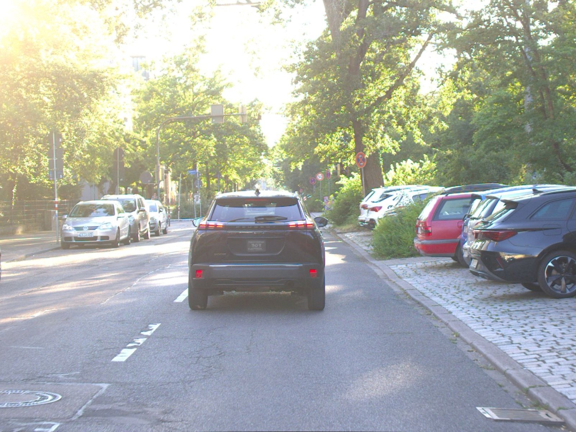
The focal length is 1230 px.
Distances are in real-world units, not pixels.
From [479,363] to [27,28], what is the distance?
30396mm

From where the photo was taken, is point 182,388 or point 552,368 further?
point 552,368

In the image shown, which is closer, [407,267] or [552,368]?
[552,368]

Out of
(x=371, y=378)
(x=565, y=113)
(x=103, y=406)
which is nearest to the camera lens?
(x=103, y=406)

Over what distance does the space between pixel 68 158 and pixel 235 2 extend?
8.82 meters

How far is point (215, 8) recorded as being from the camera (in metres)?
43.7

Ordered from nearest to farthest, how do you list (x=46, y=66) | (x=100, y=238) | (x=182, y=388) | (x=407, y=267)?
(x=182, y=388)
(x=407, y=267)
(x=100, y=238)
(x=46, y=66)

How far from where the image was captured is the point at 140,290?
748 inches

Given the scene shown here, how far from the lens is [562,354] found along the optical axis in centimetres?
1146

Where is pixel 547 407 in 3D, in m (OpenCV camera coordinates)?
(1.95, 1.43, 9.28)

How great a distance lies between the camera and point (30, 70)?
1595 inches

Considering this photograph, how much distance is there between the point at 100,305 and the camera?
53.9 feet

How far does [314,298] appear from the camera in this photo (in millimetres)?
15441

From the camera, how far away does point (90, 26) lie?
46.8 meters

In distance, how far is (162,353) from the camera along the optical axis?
450 inches

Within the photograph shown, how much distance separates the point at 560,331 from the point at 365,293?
5.80 m

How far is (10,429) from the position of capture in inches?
305

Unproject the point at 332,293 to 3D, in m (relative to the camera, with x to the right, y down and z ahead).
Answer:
(0.66, 1.15, 18.42)

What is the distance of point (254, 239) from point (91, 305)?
9.26 ft

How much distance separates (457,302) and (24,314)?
597cm

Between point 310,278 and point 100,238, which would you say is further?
point 100,238

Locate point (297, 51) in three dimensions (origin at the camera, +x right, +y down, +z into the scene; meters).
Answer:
(0.39, -6.43, 48.42)

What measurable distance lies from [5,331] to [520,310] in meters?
6.21
